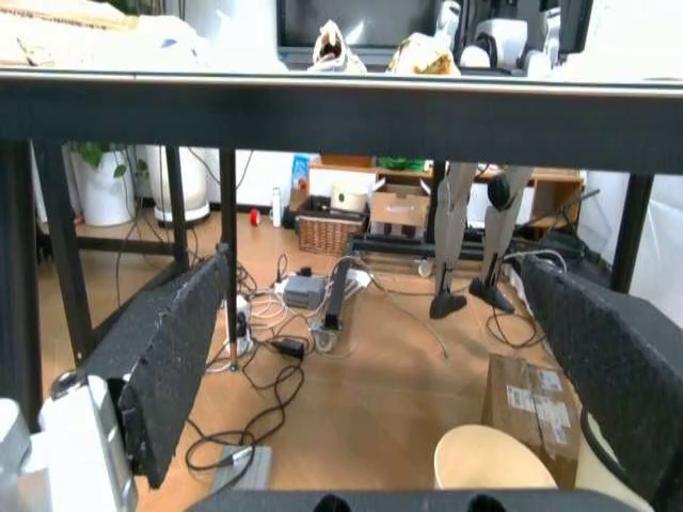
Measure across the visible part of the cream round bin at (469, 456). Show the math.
Actual span: about 20.0 cm
Opposite edges: (434, 457), (535, 456)
Span in pixels = sqrt((535 - 434)^2 + (457 - 456)^2) = 101 px
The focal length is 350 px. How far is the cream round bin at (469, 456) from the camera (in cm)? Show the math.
Distance from the camera = focal length * actual span / span in pixels = 350 * 20.0 / 101 = 69.3 cm
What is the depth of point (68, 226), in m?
1.112
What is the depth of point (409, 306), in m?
1.698
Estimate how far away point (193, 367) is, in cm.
8.5
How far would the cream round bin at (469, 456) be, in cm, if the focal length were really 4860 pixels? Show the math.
Distance from the camera = focal length * actual span / span in pixels = 4860 * 20.0 / 101 = 962.4 cm
